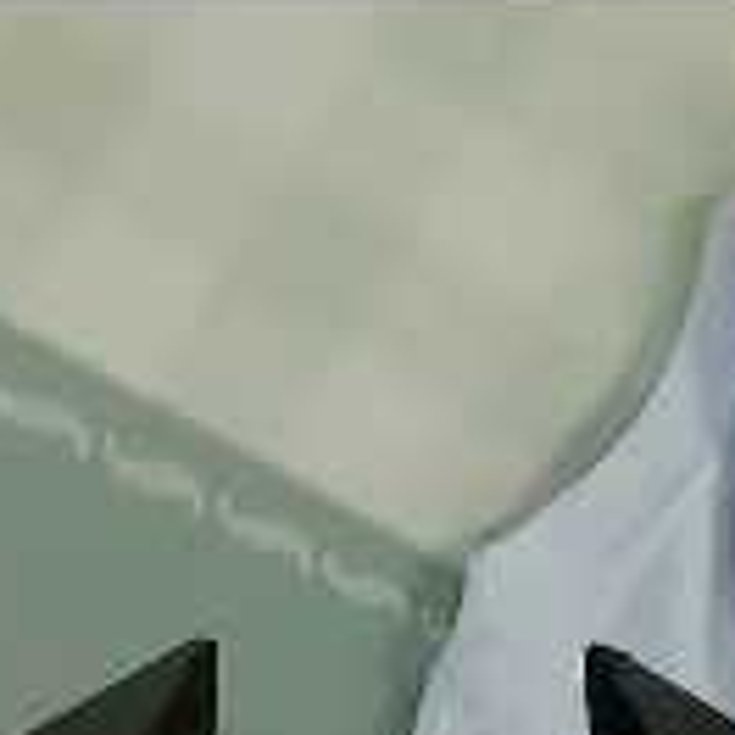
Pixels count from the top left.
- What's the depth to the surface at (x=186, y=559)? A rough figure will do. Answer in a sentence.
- The camera is separated from the surface at (x=186, y=559) by 37 centimetres.
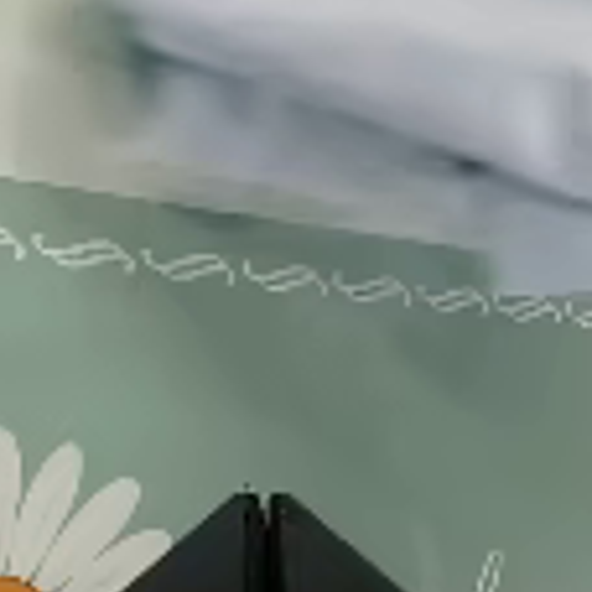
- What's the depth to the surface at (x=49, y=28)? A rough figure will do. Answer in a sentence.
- The camera is separated from the surface at (x=49, y=28) by 36 centimetres.
